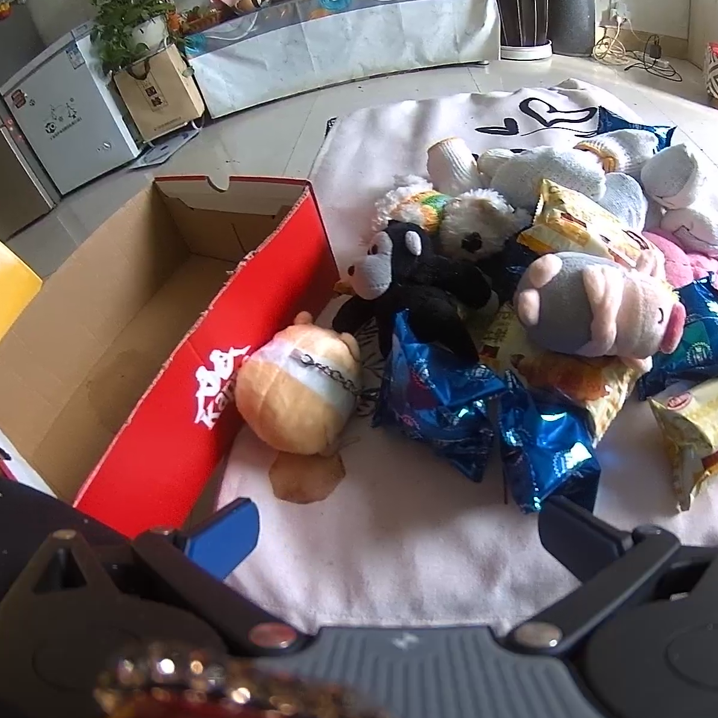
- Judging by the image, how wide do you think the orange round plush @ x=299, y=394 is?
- 84 mm
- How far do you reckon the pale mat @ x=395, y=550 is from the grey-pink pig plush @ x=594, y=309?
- 191 mm
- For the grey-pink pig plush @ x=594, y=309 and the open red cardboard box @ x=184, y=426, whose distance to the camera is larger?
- the open red cardboard box
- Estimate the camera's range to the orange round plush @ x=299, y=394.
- 289 mm
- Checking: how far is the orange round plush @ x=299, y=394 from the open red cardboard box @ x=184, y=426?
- 83 mm
